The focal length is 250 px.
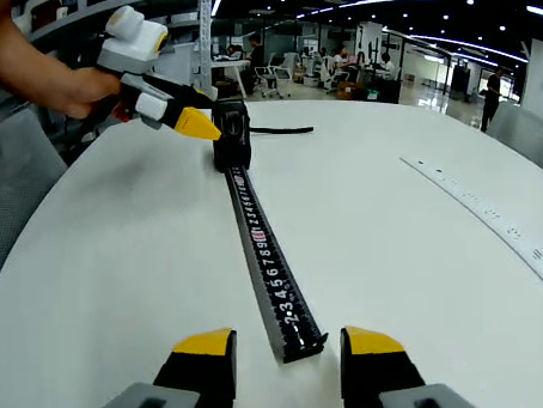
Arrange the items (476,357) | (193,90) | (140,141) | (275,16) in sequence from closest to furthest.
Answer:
(476,357), (193,90), (140,141), (275,16)

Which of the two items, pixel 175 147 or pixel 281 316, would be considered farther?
pixel 175 147

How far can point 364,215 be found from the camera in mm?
241

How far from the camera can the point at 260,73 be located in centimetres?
444.1

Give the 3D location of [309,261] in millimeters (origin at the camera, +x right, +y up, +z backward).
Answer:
(29, -45, -192)

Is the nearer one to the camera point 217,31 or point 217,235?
point 217,235

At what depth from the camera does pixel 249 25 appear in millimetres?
5166

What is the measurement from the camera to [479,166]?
1.202 feet

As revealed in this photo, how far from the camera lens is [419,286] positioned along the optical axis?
0.164 meters

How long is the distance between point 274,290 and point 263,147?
0.272 meters

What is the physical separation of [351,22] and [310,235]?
702.3cm

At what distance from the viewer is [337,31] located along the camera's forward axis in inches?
202.33

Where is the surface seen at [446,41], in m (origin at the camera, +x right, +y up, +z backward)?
(4.305, 4.227, -4.267)

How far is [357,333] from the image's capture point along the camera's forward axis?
95mm

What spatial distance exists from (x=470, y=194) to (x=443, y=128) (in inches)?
16.12

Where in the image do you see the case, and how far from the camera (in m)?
(231, 136), 0.293 m

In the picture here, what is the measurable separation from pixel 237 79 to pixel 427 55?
4.688 m

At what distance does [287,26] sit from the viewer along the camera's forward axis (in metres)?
5.150
